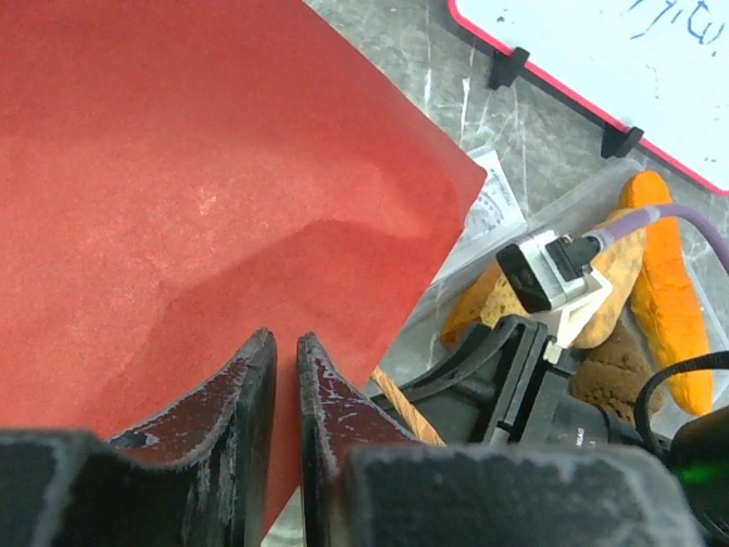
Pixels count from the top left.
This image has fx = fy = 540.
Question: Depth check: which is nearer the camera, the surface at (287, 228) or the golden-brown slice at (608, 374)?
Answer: The surface at (287, 228)

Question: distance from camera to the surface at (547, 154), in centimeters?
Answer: 52.0cm

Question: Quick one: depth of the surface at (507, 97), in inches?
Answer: 19.9in

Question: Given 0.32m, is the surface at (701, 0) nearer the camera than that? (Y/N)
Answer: N

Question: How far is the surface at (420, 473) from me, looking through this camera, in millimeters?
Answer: 33mm

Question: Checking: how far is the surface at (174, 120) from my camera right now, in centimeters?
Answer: 16.9cm

